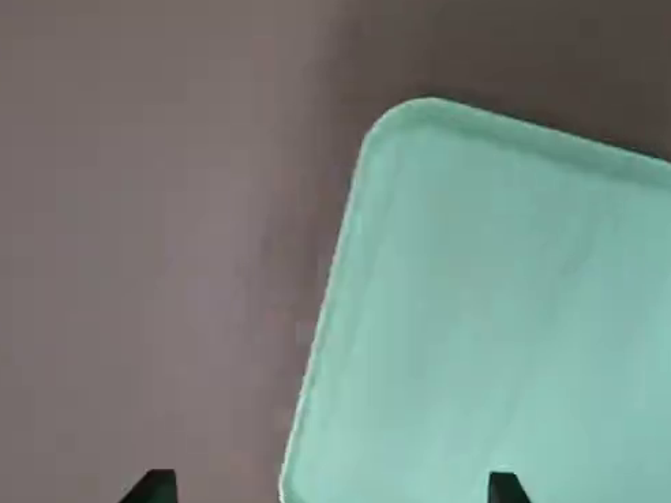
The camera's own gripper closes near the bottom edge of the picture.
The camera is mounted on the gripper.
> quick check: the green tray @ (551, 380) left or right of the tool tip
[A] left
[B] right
B
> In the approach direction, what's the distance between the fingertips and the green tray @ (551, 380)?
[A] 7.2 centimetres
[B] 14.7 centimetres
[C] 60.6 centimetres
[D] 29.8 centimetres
B
